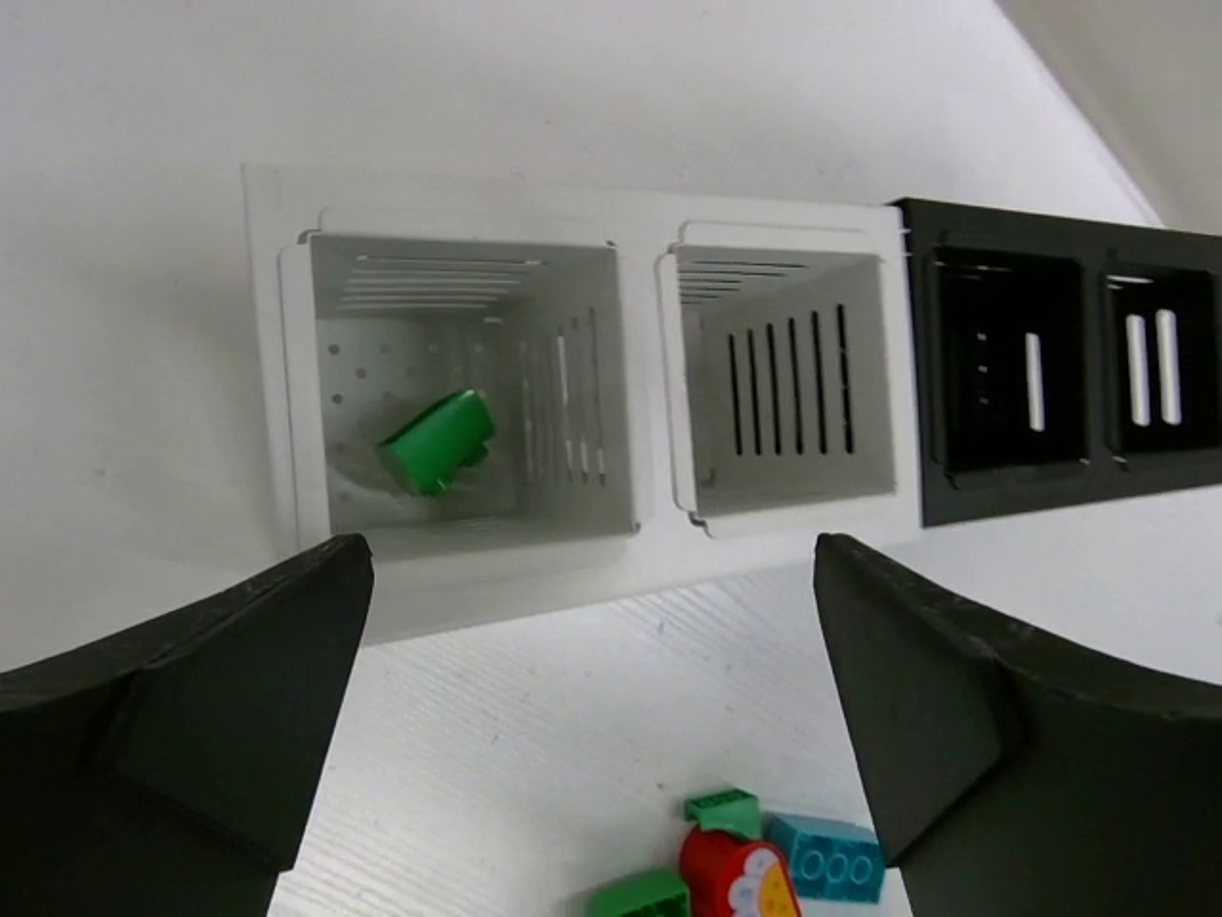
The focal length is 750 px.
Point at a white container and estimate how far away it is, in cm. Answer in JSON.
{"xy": [655, 463], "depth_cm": 19.7}
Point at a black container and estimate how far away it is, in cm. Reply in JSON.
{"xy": [1093, 304], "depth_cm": 27.7}
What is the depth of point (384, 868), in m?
0.291
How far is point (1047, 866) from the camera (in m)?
0.072
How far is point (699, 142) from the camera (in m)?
0.356
